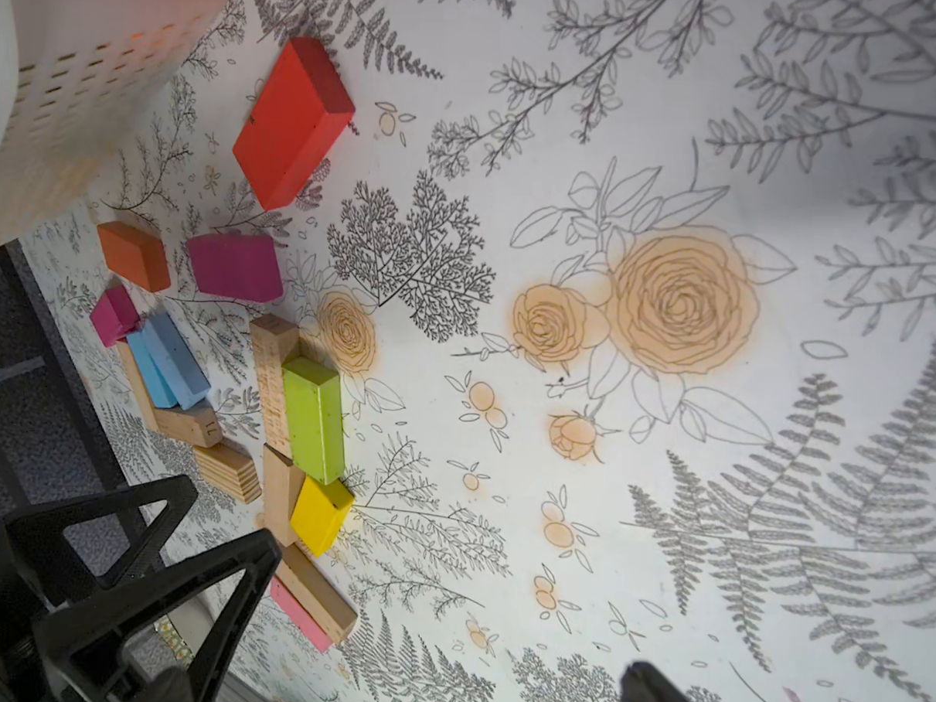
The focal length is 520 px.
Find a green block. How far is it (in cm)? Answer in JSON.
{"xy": [313, 386], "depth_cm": 26.2}
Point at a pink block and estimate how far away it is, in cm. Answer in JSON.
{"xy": [236, 267], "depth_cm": 26.6}
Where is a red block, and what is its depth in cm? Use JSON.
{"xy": [303, 110], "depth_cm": 19.6}
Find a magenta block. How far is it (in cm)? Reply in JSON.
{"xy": [112, 315], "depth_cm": 40.4}
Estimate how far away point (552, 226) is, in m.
0.166
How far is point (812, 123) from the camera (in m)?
0.118
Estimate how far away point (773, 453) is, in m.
0.150
